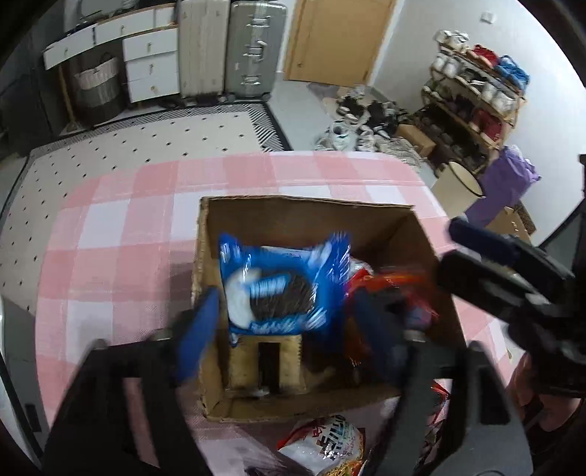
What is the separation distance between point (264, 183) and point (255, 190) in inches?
0.82

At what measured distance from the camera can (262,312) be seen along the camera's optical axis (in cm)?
14.0

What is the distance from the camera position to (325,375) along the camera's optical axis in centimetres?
19.0

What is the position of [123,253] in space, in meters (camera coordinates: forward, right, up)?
(0.220, -0.204, -0.020)

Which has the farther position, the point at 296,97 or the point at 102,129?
the point at 296,97

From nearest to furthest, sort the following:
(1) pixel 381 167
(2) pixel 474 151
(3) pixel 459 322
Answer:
(3) pixel 459 322, (1) pixel 381 167, (2) pixel 474 151

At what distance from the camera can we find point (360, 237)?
22.5 centimetres

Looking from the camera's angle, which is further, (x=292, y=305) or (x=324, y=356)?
(x=324, y=356)

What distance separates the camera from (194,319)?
0.083 metres

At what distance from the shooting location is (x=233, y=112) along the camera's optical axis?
1254 millimetres

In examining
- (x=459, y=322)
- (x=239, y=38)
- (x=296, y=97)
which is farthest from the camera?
(x=296, y=97)

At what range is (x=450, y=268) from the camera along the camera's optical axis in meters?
0.082

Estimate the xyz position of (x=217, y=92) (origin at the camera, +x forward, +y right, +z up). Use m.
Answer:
(1.256, -0.507, 0.977)

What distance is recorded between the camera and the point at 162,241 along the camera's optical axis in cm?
24.2

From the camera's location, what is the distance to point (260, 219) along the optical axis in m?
0.188

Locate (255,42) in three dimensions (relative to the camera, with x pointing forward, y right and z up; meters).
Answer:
(1.001, -0.222, 1.188)

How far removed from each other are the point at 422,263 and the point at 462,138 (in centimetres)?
161.9

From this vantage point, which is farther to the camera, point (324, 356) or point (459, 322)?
point (324, 356)

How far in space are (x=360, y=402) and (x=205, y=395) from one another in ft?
0.297

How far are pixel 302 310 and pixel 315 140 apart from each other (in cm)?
124.1

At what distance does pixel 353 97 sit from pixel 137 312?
186.3 cm

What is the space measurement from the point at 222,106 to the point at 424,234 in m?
1.513

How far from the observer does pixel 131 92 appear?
0.989 m
